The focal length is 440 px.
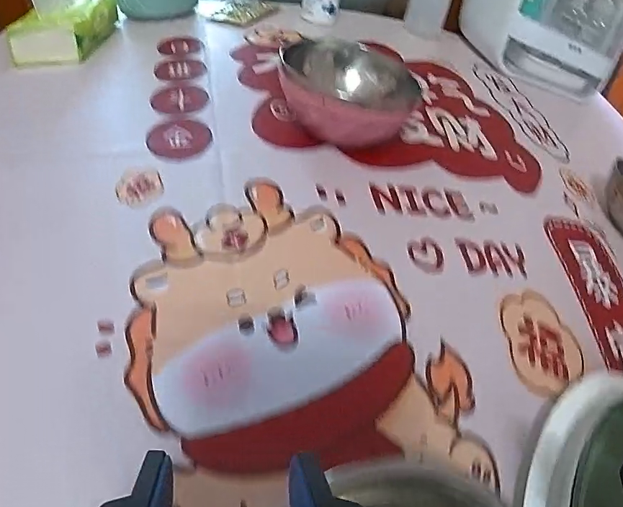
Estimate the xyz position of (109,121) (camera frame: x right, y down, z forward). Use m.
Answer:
(-0.177, -0.130, 0.367)

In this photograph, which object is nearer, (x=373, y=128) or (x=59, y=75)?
(x=373, y=128)

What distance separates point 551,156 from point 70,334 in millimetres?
547

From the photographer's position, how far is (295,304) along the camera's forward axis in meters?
0.272

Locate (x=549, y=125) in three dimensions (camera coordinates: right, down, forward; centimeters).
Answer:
(34.7, -20.0, 55.8)

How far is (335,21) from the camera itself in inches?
24.52

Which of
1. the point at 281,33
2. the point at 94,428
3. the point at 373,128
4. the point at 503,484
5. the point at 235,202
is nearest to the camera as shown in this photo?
the point at 94,428

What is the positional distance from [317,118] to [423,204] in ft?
0.358

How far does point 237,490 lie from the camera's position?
0.193 meters

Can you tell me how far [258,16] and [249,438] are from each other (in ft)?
1.880

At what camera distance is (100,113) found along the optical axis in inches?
14.70

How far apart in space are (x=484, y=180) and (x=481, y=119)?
13.5 cm

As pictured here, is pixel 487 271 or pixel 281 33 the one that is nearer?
pixel 487 271

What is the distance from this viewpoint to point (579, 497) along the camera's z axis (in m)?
0.187

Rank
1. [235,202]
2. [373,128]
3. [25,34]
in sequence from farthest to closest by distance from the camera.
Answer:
[25,34]
[373,128]
[235,202]

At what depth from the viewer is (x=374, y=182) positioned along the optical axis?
36.5 centimetres

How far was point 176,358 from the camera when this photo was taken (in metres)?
0.233

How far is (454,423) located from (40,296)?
0.879ft

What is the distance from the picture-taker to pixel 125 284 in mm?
257

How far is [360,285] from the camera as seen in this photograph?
0.956 feet

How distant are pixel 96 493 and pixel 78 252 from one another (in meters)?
0.160

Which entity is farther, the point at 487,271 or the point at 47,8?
the point at 47,8

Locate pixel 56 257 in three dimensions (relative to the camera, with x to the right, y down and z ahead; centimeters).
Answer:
(-16.8, -0.4, 26.1)
